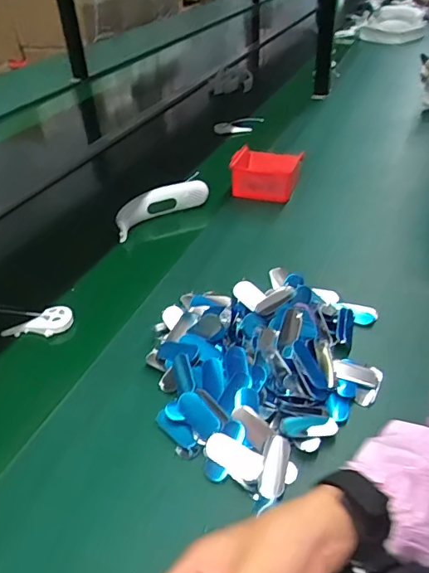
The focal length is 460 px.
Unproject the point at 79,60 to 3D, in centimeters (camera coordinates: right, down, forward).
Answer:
(-42.6, -71.3, 146.3)

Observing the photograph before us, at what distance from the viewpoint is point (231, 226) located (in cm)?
90.8

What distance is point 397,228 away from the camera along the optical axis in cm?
89.6

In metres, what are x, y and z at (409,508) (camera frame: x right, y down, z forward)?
(0.139, 0.159, 0.332)

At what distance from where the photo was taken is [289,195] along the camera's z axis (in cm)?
85.8

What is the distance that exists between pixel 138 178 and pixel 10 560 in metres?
1.371

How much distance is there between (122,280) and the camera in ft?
2.748

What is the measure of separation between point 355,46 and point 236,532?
1711mm

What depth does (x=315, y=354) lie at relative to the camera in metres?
0.532

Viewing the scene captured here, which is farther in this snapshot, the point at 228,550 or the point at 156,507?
the point at 156,507

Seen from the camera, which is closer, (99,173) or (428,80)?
(428,80)

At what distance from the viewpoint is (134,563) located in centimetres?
40.4

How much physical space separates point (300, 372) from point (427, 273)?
0.294m

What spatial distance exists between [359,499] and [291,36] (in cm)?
248.7

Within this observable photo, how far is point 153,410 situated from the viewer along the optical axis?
51.1 cm

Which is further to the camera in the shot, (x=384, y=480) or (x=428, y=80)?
(x=428, y=80)

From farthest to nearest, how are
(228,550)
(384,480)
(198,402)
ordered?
(198,402) → (384,480) → (228,550)

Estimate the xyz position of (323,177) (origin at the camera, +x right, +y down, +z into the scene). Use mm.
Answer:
(210, -210, 895)

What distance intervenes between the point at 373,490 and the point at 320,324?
0.274m

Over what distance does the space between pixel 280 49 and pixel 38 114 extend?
1.295 m

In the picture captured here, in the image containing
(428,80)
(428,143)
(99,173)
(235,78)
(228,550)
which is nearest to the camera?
(228,550)

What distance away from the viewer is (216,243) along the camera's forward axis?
36.59 inches

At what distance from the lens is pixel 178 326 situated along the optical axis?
1.958 feet
